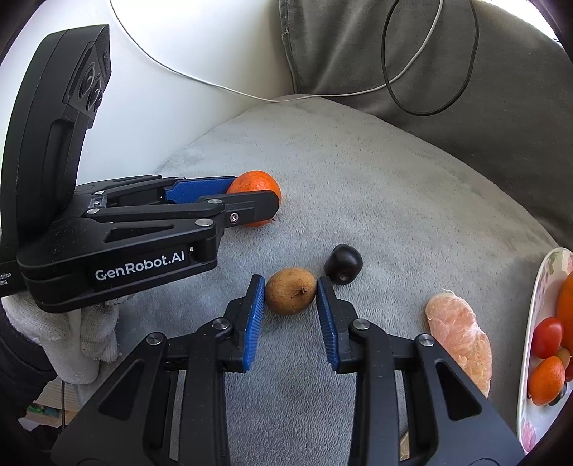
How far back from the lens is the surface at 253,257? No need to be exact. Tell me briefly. Measured from the camera, the surface at 253,257 is 0.15 m away.
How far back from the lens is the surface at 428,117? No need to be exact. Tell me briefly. Measured from the camera, the surface at 428,117 is 0.20 m away.
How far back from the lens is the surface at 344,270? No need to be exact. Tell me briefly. Measured from the camera, the surface at 344,270 is 0.12 m away.
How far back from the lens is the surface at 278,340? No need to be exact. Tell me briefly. Measured from the camera, the surface at 278,340 is 0.11 m away.
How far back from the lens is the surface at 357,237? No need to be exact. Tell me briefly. Measured from the camera, the surface at 357,237 is 0.15 m away.
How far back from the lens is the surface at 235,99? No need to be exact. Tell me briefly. Measured from the camera, the surface at 235,99 is 0.28 m away.
